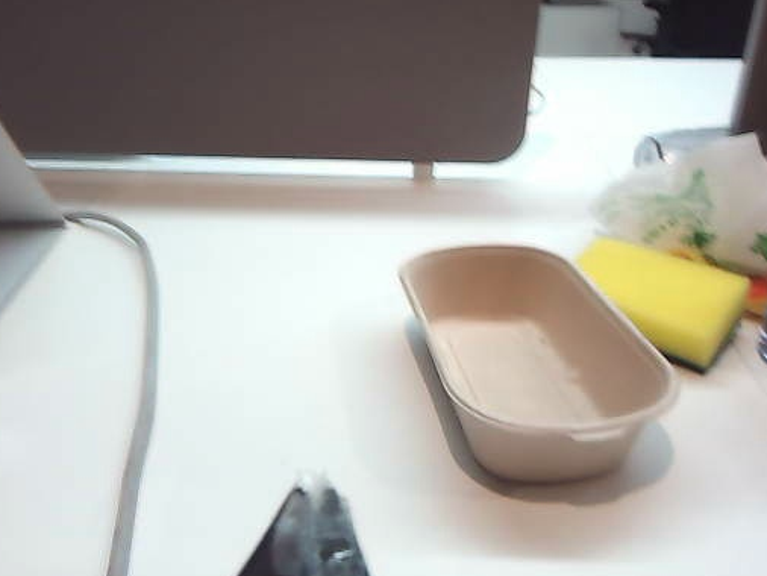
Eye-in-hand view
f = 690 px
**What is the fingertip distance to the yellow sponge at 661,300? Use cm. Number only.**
37

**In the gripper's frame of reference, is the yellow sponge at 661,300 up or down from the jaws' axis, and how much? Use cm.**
17 down

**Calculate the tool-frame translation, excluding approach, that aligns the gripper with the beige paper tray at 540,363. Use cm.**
10 right, 20 down

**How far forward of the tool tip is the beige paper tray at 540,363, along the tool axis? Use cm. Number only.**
25

